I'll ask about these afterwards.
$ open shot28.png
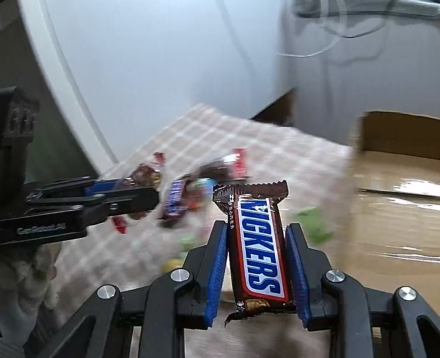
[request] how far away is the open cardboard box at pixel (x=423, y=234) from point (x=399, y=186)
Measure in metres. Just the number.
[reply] 0.068
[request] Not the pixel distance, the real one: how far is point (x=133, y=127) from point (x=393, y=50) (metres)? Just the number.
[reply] 0.634
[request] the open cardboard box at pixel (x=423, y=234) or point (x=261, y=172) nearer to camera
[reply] open cardboard box at pixel (x=423, y=234)
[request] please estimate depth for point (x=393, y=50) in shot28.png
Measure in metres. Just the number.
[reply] 0.427
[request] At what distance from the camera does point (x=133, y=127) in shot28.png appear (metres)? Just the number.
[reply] 0.457
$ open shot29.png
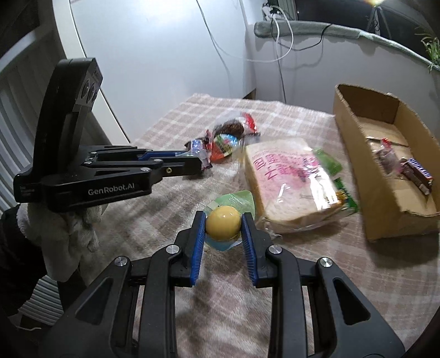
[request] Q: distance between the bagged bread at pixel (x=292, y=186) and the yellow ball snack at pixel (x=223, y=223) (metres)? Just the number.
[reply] 0.072
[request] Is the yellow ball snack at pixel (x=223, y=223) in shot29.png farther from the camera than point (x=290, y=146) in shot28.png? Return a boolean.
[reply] false
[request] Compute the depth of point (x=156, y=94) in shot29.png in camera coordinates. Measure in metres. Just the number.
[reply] 0.358
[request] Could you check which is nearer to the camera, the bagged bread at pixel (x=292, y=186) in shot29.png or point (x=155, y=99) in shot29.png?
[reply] bagged bread at pixel (x=292, y=186) in shot29.png
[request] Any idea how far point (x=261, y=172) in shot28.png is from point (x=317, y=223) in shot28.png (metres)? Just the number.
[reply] 0.110
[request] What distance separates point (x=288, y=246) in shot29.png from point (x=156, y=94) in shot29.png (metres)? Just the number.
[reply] 0.406
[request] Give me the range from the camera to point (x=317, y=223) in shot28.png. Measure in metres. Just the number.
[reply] 0.236
